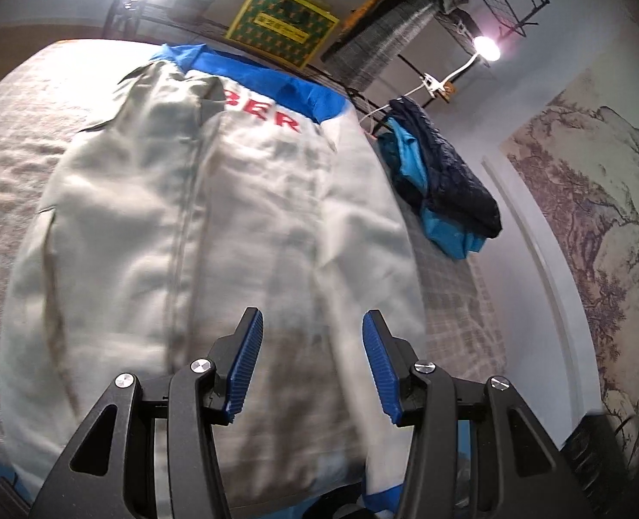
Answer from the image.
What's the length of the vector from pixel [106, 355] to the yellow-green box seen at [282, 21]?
roughly 43 inches

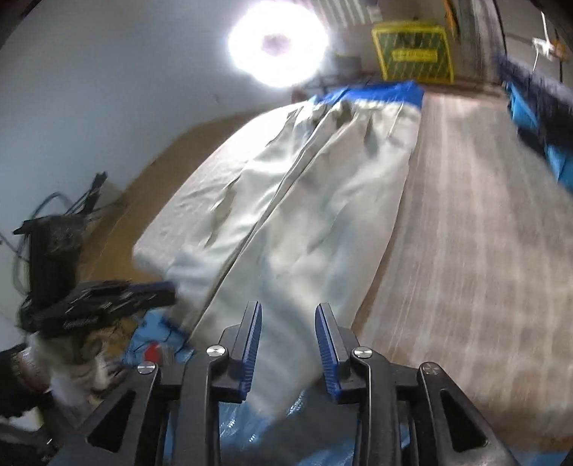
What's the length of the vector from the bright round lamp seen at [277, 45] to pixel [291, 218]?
roughly 29 inches

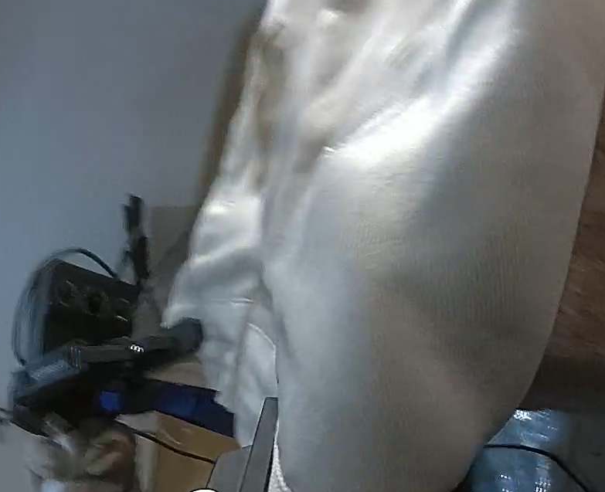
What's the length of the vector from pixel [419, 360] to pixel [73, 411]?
roughly 12 inches

